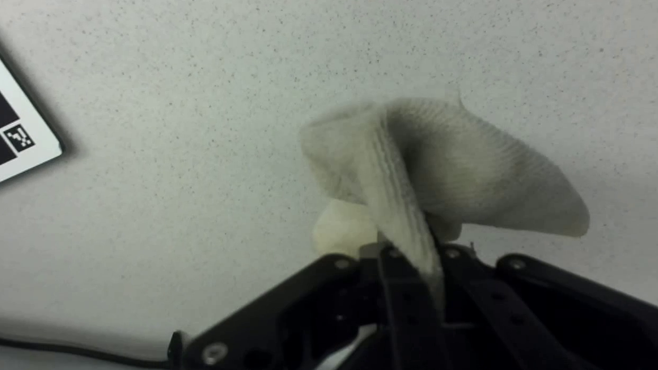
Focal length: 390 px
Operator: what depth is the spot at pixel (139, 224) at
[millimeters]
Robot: The camera is 449 millimeters from the spot at pixel (139, 224).
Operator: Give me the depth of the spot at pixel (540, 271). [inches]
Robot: Its depth is about 4.5 inches.
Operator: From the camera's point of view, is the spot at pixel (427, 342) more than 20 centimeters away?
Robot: nope
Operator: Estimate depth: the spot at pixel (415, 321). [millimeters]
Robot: 88 millimeters, roughly.
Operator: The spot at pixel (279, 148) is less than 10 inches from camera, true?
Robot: nope
